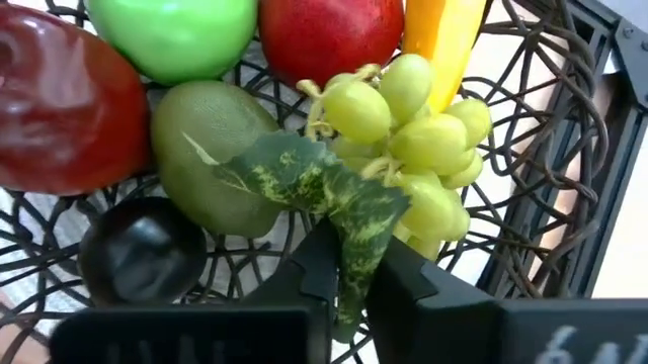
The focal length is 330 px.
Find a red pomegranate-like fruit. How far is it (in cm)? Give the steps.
Pixel: (325, 35)
Edges: (261, 43), (398, 43)
Span in pixels = 398 - 261 = 137 px
Physical span: about 7.1 cm
Distance = focal length * physical span / span in pixels = 330 * 7.1 / 137 = 17.1 cm
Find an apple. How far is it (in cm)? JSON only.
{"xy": [183, 38], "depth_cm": 14.9}
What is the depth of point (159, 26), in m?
0.145
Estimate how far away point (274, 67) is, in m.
0.177
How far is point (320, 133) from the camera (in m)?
0.122
